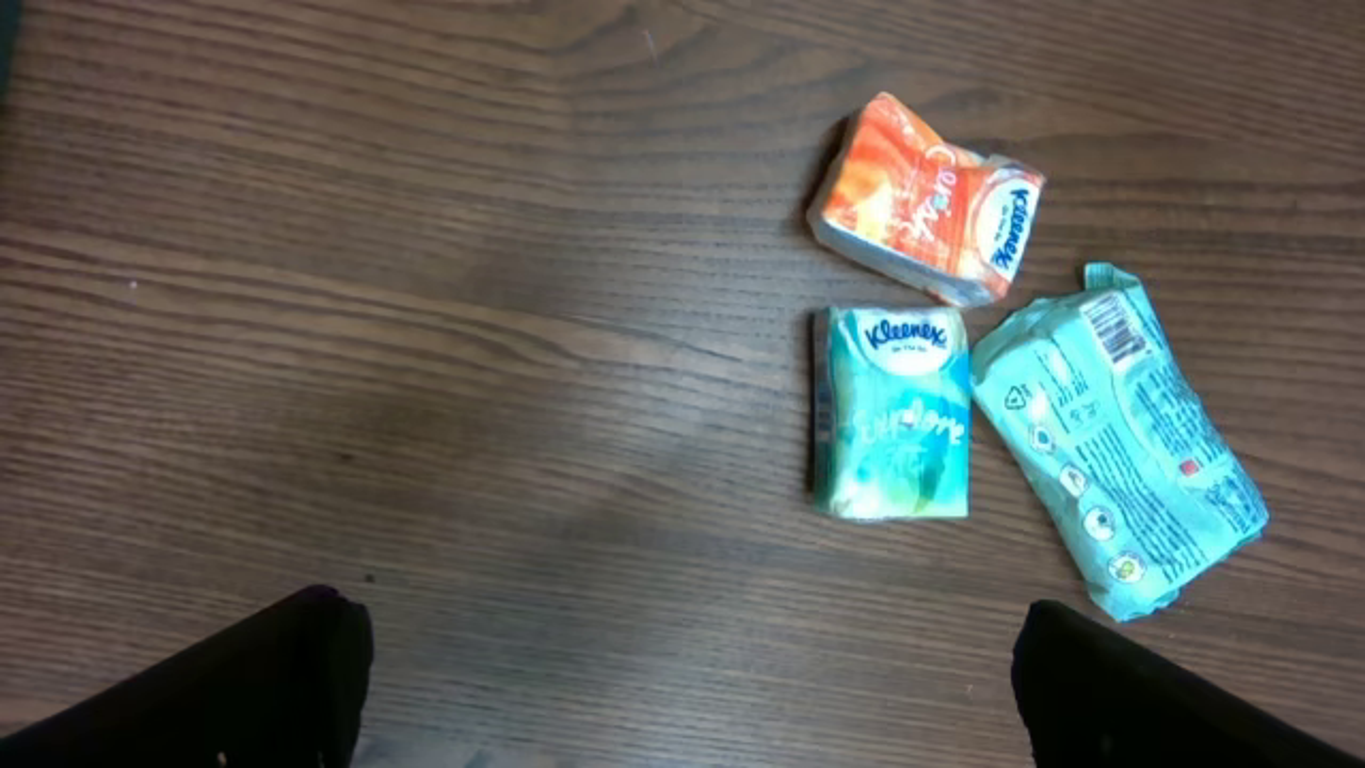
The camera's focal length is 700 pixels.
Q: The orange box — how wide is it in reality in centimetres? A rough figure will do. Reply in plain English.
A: Maybe 5 centimetres.
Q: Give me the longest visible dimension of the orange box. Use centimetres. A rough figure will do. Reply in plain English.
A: Roughly 8 centimetres at its longest.
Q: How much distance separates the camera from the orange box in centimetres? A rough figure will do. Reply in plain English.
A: It's roughly 24 centimetres from the lens.
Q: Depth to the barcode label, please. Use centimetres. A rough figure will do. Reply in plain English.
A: I'd estimate 25 centimetres.
